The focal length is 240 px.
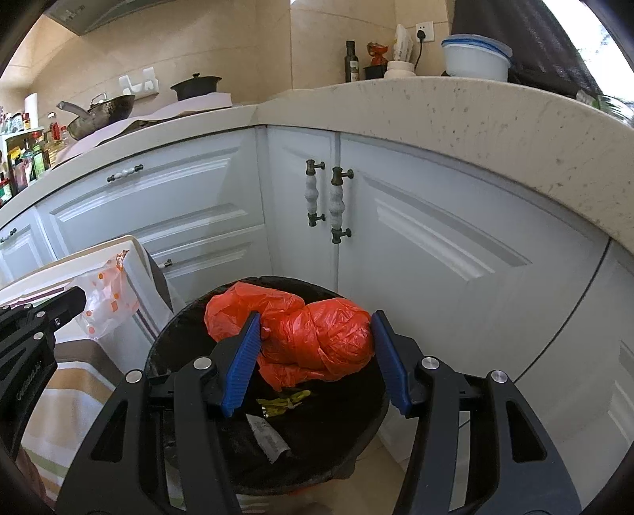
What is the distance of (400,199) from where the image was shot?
0.257 m

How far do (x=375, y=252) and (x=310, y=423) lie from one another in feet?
0.907

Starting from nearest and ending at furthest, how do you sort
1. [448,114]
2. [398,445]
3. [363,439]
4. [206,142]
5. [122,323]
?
[448,114] < [363,439] < [122,323] < [398,445] < [206,142]

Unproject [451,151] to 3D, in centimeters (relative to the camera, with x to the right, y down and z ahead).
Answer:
(9.6, -7.5, 14.7)

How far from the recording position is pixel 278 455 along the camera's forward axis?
0.838ft

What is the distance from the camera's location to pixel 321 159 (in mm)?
386

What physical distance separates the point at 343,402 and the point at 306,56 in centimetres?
90.6

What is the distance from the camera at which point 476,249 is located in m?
0.182

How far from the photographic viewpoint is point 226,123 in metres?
0.560

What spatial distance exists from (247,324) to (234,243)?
727 millimetres

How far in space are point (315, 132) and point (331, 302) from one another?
1.129 ft

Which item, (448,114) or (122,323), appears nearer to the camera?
(448,114)

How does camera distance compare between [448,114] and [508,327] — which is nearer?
[448,114]

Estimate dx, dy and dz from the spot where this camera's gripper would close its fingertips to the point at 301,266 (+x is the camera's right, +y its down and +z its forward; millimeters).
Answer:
(-47, -8, 532)

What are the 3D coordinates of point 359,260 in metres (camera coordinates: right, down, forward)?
(0.063, 0.008, 0.377)

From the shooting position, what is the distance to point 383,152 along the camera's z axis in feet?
0.835

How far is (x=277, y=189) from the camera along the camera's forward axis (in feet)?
2.200

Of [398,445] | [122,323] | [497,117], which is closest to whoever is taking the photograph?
[497,117]

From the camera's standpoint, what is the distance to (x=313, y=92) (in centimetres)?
29.0

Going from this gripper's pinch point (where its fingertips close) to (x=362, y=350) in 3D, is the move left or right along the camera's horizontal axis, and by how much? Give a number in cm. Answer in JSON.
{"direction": "right", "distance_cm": 2.0}

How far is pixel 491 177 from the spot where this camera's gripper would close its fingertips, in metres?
0.162

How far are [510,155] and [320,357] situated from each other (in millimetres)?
157

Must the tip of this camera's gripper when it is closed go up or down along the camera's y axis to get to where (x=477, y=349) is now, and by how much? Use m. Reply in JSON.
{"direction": "down", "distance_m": 0.058}

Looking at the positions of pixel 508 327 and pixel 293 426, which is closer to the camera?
pixel 508 327

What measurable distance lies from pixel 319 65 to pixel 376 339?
0.849m

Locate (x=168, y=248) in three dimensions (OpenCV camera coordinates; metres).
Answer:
(-0.474, -0.024, 0.673)

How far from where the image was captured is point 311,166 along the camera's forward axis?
37.0 cm
